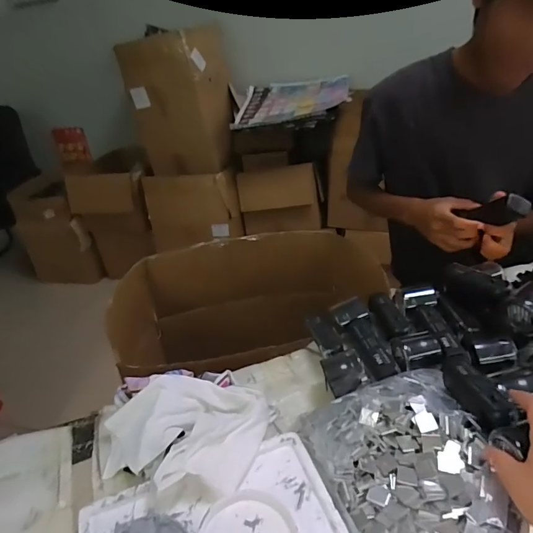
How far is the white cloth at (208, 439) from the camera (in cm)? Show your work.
Opposite edges: (105, 424), (268, 424)
Actual size ≈ 19.7 cm
Size in pixels = 268 - 105 = 163 px
Focal length ≈ 400 px
Depth = focal length × actual size / size in pixels = 400 × 19.7 / 163 = 48.3 cm
